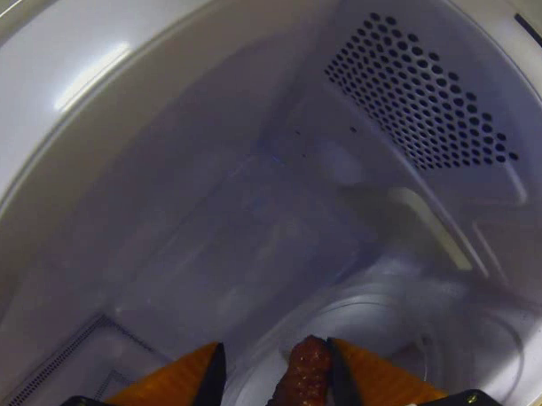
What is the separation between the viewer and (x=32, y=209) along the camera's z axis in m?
0.070

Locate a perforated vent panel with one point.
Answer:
[415, 94]

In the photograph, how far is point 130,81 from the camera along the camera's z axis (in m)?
0.066

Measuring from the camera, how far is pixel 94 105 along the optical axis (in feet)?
0.204

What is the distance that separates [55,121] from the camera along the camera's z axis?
0.179 feet

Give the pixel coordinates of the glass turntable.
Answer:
(477, 351)

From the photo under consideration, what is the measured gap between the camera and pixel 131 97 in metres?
0.072

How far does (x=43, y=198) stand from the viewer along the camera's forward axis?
0.072 m

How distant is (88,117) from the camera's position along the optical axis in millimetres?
65

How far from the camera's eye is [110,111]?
0.230ft
